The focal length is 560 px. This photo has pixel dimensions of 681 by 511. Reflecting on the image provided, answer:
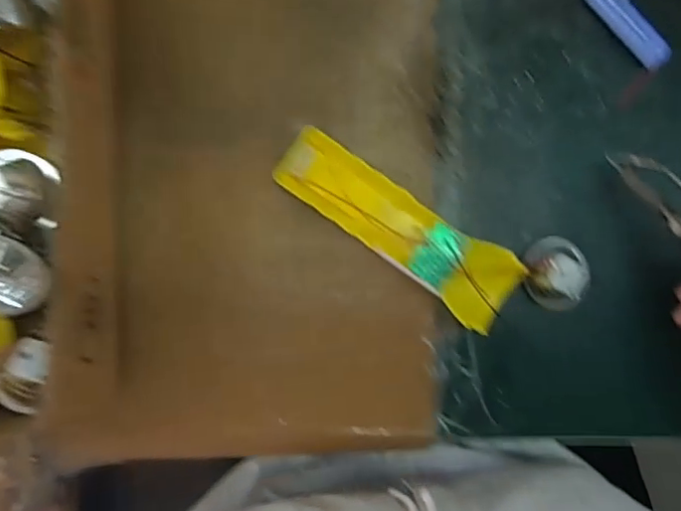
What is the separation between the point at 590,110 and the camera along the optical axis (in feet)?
1.167

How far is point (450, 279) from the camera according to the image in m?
0.334

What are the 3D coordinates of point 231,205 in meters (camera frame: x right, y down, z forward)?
(-0.069, -0.033, 0.366)

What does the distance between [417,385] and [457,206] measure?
11.9 centimetres

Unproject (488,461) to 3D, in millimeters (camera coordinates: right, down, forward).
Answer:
(105, 145, 384)

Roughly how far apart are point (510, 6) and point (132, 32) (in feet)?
0.805

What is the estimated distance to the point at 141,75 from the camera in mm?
370

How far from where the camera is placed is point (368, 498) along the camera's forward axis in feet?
1.038

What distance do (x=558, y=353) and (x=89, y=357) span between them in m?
0.308

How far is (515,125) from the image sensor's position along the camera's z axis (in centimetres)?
35.9

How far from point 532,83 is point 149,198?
0.259 meters

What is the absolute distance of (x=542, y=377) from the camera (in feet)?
1.341

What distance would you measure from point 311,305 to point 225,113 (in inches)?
5.41

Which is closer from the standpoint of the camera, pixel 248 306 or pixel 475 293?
pixel 475 293

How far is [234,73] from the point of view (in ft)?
1.223

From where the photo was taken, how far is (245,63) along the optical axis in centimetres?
37.2

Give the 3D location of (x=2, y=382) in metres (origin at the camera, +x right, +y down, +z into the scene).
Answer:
(-0.171, 0.064, 0.306)

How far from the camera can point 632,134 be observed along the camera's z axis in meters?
0.353

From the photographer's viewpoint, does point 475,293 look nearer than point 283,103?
Yes

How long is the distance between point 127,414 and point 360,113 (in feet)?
0.774
